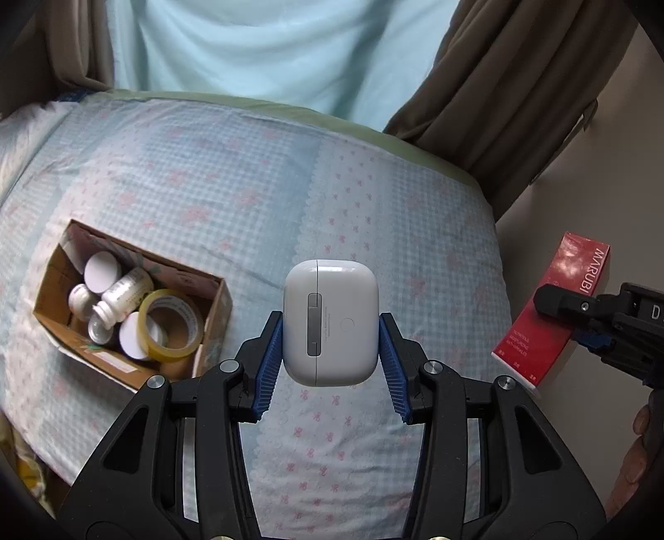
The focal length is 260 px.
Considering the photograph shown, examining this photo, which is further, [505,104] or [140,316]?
[505,104]

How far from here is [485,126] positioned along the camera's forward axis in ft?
1.93

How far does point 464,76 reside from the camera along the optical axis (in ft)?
1.52

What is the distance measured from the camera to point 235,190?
0.46 metres

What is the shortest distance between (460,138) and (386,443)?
2.577 feet

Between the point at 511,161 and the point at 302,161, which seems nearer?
the point at 302,161

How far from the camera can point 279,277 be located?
0.41 metres

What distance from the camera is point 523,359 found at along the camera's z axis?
4.30 inches

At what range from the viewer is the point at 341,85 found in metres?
0.75

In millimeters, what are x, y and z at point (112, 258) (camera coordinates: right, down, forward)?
(-343, 8, 288)

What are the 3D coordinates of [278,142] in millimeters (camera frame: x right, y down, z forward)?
(-125, -260, 547)

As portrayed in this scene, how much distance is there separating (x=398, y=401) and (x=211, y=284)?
0.29 meters

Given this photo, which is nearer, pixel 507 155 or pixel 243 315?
pixel 243 315

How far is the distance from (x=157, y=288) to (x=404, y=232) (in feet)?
1.56

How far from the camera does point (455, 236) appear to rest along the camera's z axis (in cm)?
55.2

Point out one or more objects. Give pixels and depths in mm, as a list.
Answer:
- red box [538, 340]: 106 mm
- white case [331, 322]: 100 mm
- bed [208, 200]: 438 mm
- cardboard box [214, 316]: 271 mm

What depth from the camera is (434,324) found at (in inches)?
17.17

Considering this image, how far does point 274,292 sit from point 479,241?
50.4cm
